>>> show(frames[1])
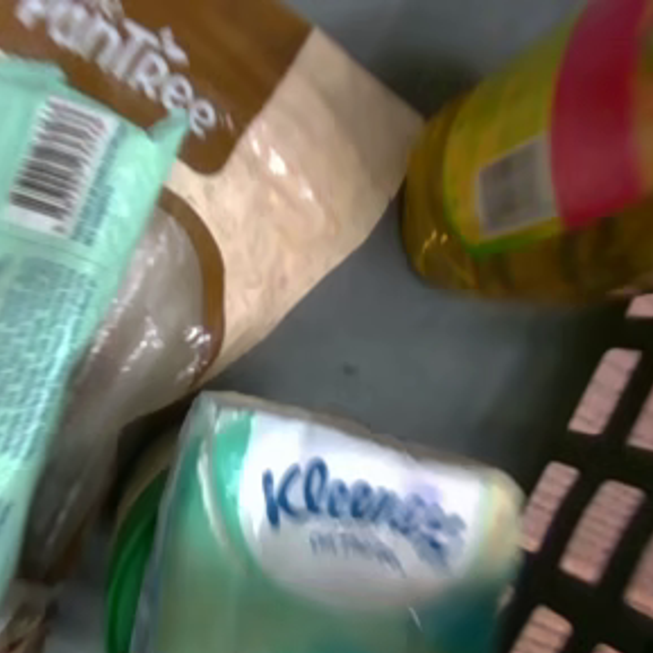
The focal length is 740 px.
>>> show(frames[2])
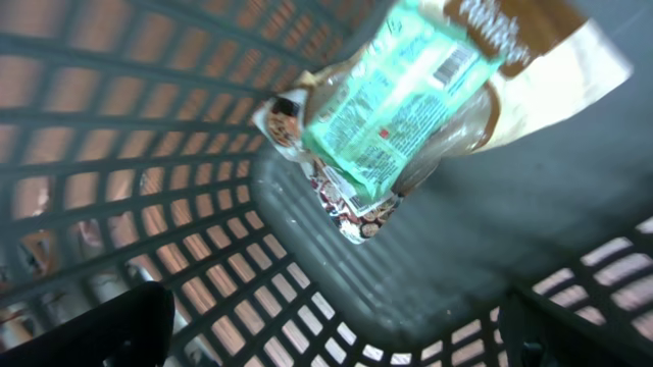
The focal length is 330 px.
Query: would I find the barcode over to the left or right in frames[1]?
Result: Left.
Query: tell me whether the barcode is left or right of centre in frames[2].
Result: Right.
